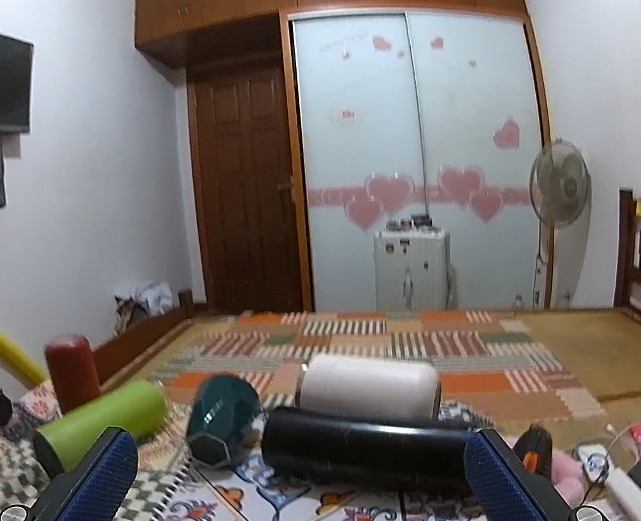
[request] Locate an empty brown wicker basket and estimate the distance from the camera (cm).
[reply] no empty brown wicker basket in view
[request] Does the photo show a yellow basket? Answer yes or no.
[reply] no
